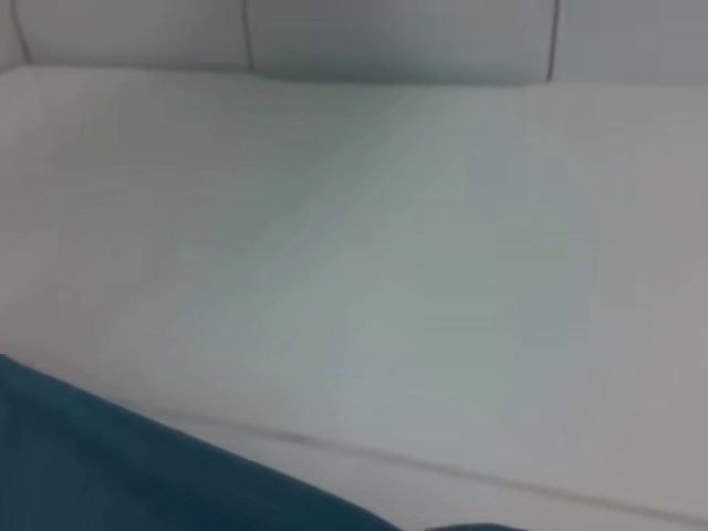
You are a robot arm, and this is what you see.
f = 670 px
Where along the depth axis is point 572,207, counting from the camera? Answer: 0.548m
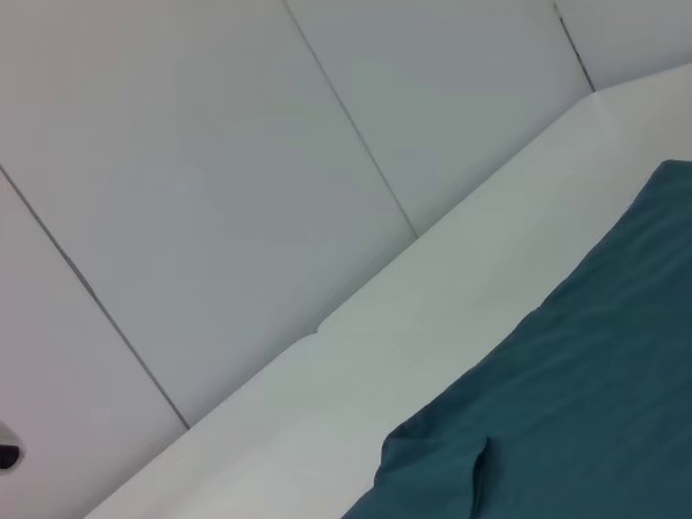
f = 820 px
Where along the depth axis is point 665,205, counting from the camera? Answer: 0.727m
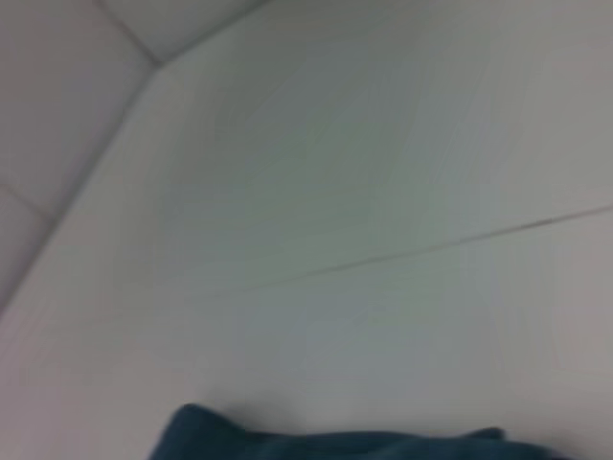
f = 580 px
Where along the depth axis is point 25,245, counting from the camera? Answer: 0.858m
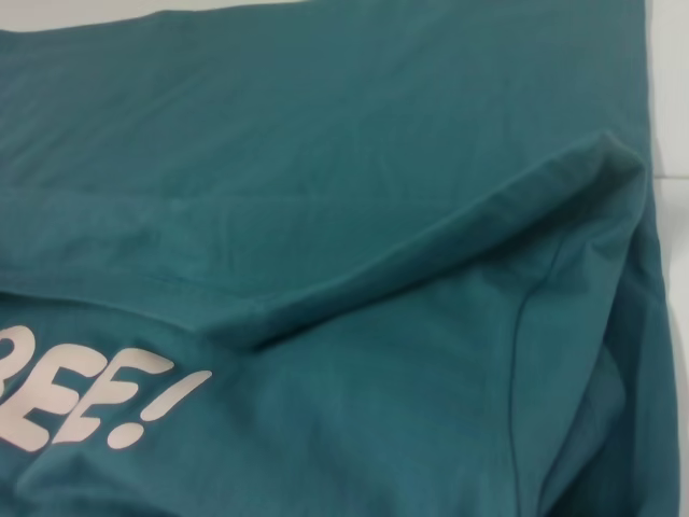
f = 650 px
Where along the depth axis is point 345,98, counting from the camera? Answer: 0.406m
